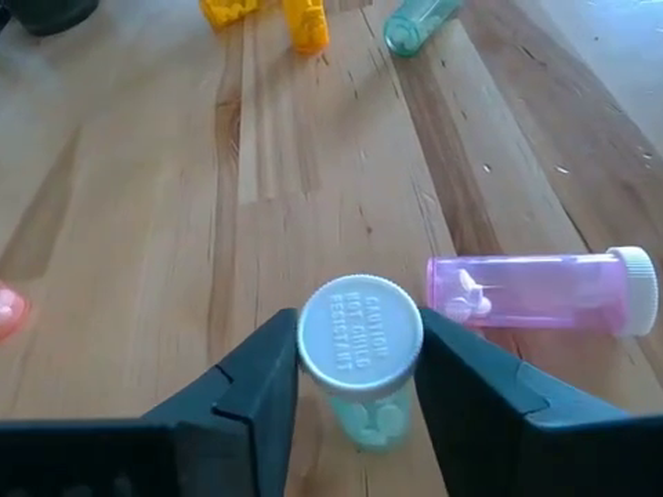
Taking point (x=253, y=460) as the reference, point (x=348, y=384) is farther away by 2.7 cm.
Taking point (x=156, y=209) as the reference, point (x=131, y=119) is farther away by 5.0 cm.
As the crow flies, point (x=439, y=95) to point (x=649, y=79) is 9.2 cm.
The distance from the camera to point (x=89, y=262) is 20.2 cm.
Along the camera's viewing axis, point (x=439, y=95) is 22.5 cm out.
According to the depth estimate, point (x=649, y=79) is 20.5 cm from the camera.
